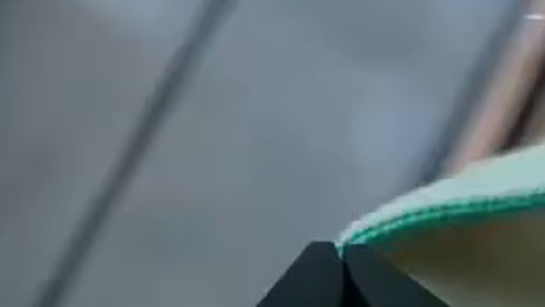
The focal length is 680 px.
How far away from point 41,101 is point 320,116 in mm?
1108

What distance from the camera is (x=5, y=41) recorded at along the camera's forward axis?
101.31 inches

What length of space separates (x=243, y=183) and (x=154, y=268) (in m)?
0.327

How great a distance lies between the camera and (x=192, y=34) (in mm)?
2029

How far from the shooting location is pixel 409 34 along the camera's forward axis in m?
1.615

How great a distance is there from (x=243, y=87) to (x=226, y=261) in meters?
0.479

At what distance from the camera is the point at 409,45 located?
63.16 inches

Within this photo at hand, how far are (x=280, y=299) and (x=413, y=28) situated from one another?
1601mm

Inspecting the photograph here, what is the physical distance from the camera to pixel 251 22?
6.292 feet

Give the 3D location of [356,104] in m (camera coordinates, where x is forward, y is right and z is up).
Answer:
(1.623, 0.201, 0.117)

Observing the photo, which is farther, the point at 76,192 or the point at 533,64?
the point at 76,192

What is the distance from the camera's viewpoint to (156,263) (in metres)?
1.782

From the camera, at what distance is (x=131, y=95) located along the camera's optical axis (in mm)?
2073

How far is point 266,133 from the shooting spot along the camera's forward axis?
1742 mm

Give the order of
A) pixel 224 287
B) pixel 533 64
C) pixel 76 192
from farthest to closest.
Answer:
pixel 76 192 → pixel 224 287 → pixel 533 64

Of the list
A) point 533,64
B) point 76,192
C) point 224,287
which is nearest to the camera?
point 533,64

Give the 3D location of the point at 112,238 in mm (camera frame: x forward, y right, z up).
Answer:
(1902, -443, -237)

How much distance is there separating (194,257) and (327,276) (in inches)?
65.36

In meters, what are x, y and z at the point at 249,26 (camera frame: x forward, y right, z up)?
(1.919, -0.064, 0.357)

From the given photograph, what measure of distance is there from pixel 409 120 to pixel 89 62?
3.861 feet

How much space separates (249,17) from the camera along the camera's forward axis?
1930 mm

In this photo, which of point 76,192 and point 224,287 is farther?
point 76,192

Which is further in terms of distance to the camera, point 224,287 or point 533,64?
point 224,287
